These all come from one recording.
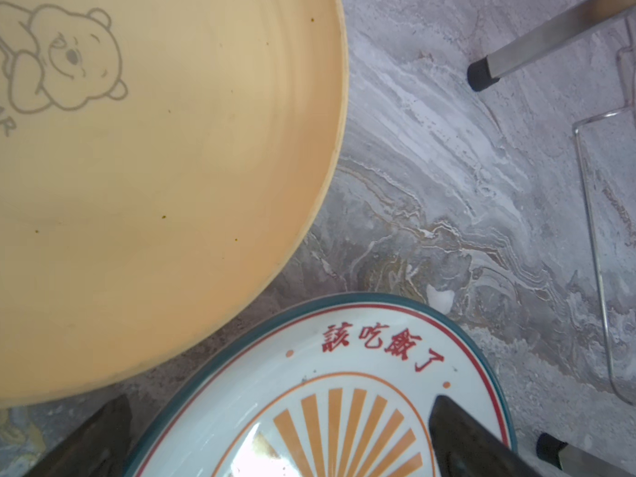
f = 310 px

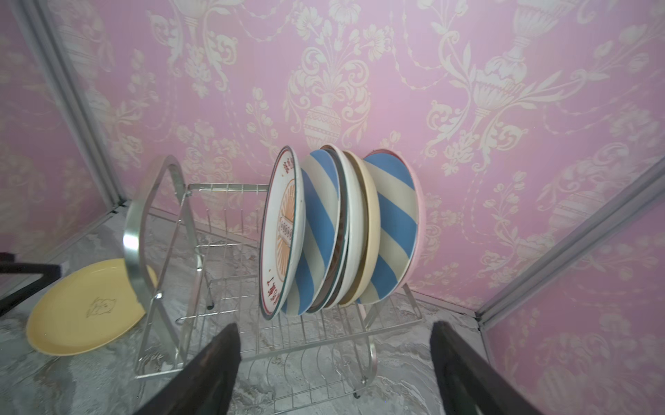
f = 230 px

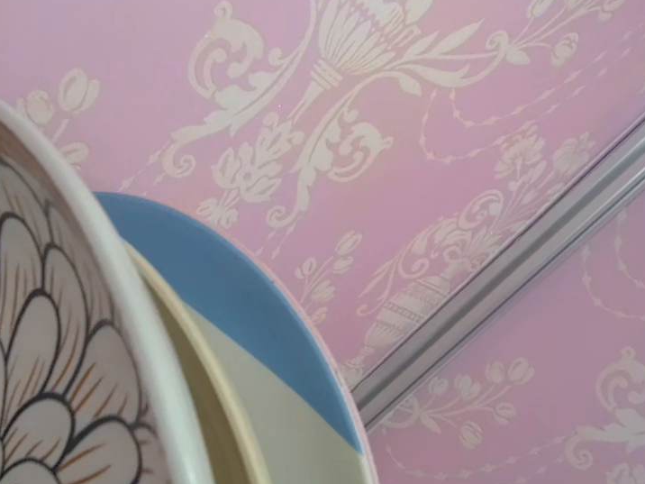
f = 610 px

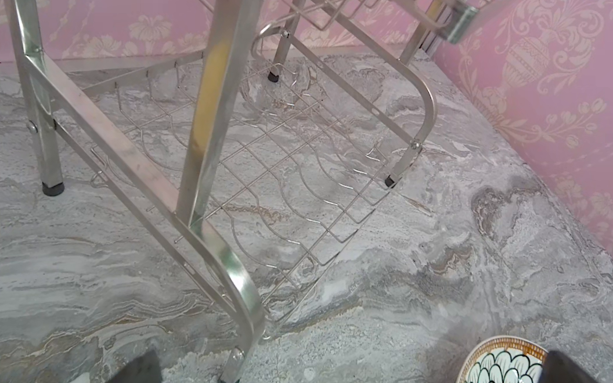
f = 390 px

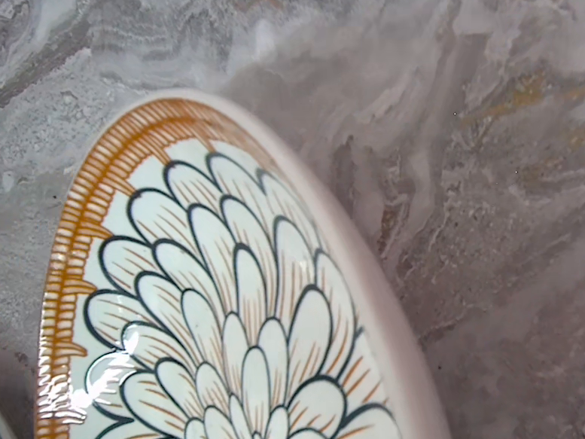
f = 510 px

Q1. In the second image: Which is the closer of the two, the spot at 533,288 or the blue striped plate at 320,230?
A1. The closer one is the blue striped plate at 320,230.

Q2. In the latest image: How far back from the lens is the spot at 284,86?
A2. Around 190 mm.

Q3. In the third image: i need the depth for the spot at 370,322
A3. The spot at 370,322 sits about 610 mm away.

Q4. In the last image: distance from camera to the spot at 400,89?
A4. Approximately 156 mm.

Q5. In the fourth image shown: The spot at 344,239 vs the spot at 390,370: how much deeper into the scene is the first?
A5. The spot at 344,239 sits 70 mm further back.

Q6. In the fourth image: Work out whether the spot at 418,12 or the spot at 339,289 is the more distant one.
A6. Looks like the spot at 339,289.

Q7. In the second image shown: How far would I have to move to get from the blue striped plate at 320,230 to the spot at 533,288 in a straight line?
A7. My estimate is 651 mm.

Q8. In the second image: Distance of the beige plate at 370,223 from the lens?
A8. 237 mm.

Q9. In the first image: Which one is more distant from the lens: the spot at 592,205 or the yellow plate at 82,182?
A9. The spot at 592,205 is the farther one.

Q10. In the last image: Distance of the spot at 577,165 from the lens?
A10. Roughly 116 mm from the viewpoint.

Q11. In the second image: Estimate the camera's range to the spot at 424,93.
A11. 423 mm.

